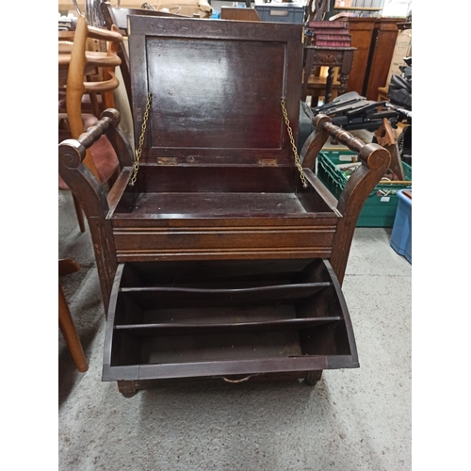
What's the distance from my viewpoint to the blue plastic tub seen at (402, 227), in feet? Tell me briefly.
About 5.1 ft.
